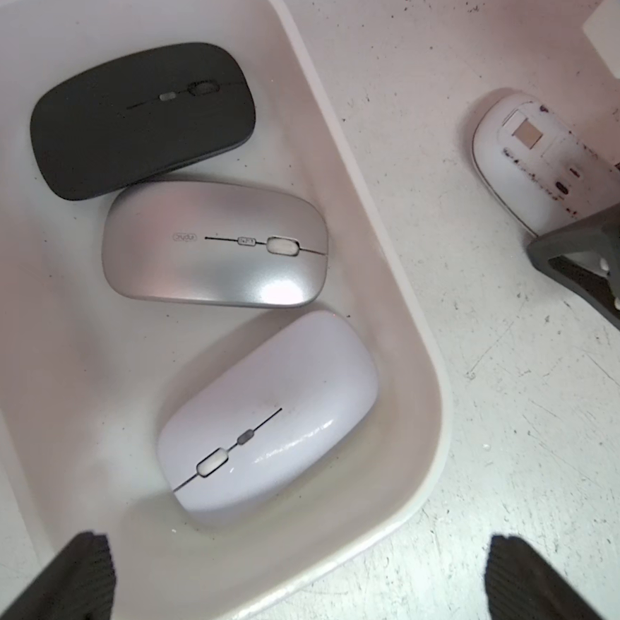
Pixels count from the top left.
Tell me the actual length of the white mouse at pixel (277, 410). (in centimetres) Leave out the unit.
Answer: 11.0
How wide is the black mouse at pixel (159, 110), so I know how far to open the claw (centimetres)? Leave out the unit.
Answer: 5.8
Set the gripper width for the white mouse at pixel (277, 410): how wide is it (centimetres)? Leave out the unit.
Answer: 5.7
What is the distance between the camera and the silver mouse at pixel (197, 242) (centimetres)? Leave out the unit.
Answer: 22.7
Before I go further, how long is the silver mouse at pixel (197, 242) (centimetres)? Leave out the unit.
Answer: 11.0
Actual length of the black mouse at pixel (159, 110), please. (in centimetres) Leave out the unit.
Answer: 11.0
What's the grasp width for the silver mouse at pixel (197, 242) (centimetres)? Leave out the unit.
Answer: 5.6
